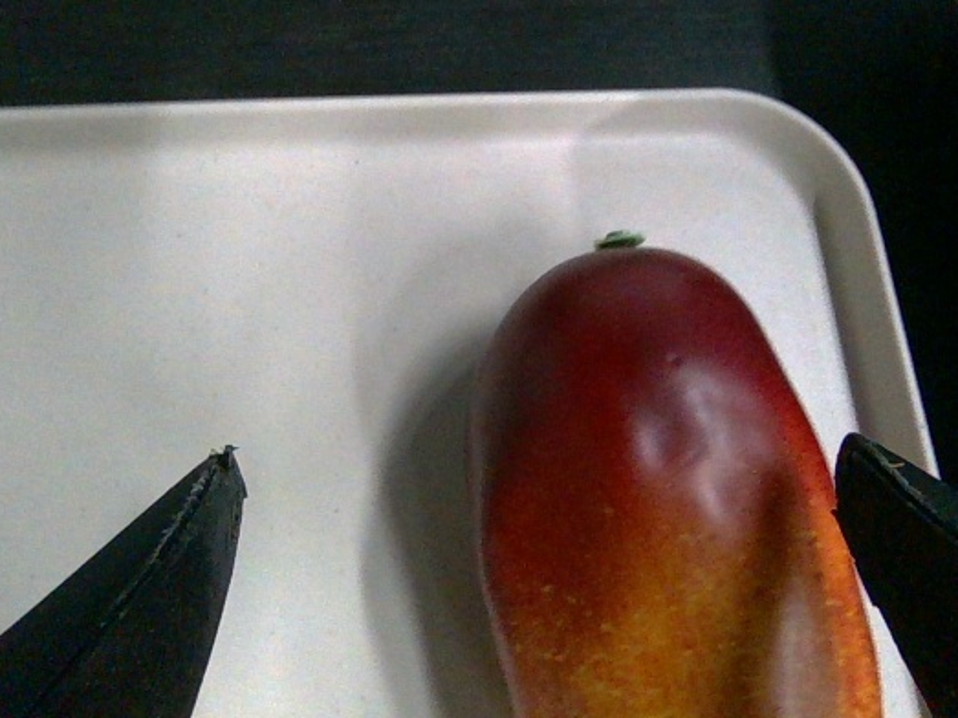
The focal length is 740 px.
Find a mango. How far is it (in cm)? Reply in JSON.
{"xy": [673, 499], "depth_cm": 10.3}
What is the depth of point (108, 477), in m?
0.154
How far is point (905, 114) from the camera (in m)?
0.189
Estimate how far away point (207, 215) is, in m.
0.171
